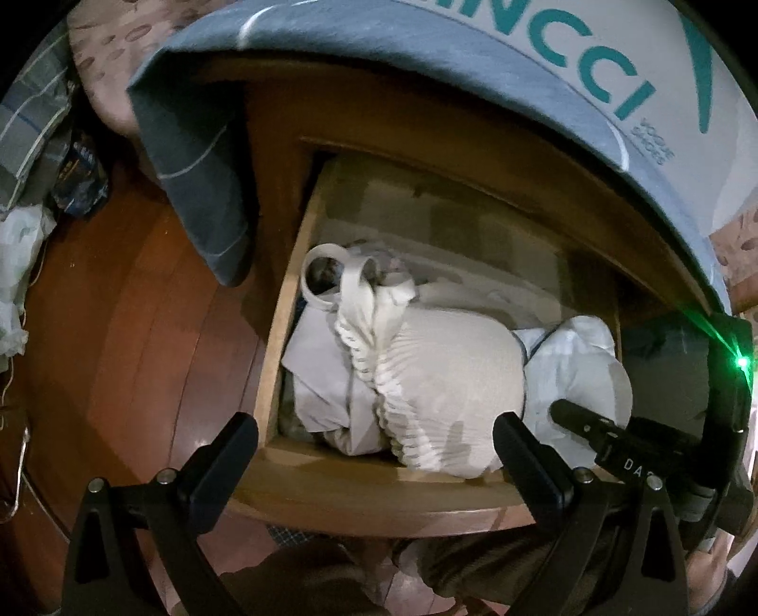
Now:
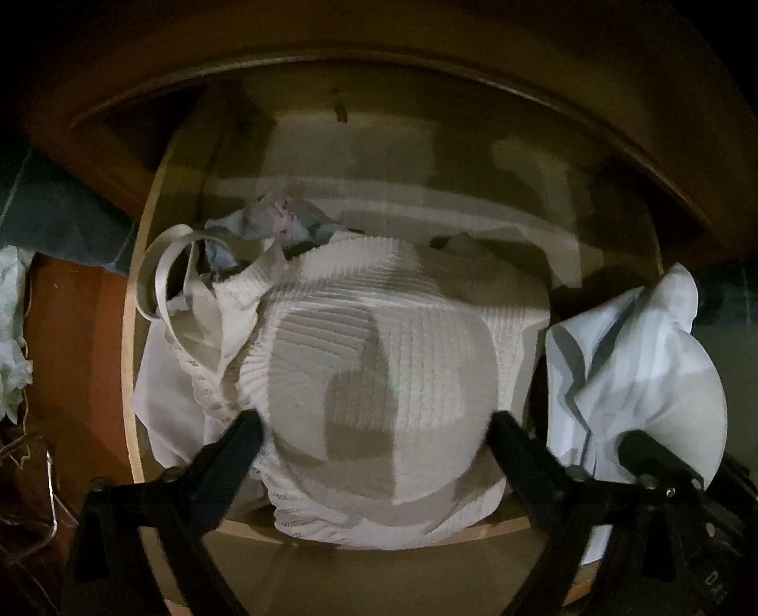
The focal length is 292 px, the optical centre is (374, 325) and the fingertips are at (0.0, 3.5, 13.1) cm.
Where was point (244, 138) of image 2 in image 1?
[343, 191]
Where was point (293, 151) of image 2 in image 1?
[382, 212]
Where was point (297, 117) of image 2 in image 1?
[385, 185]
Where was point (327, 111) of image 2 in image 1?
[409, 188]
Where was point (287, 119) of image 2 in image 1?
[377, 185]
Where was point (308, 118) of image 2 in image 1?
[394, 190]
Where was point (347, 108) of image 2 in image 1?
[423, 189]
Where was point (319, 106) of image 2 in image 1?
[405, 183]
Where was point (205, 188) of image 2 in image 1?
[322, 221]
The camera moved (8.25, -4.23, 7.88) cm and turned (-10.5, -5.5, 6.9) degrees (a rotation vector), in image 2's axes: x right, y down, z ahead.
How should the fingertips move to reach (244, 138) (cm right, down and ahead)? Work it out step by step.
Same point in image 1: (343, 191)
Lens distortion: too large to triangulate
Depth by eye: about 18.2 cm
Right of the camera: about -10.4 cm
Down from the camera: about -15.0 cm
Offset = (right, down, depth) - fingertips = (-10.4, -15.0, 18.2) - (0.0, 3.5, 13.1) = (-10.4, -18.5, 5.1) cm
Between the fingers? no
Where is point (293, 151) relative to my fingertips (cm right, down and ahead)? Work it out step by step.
Same point in image 1: (382, 212)
Lens distortion: too large to triangulate
Depth by eye: about 19.6 cm
Right of the camera: about -6.4 cm
Down from the camera: about -13.8 cm
Offset = (right, down, depth) - fingertips = (-6.4, -13.8, 19.6) - (0.0, 3.5, 13.1) = (-6.4, -17.3, 6.5) cm
Between the fingers? no
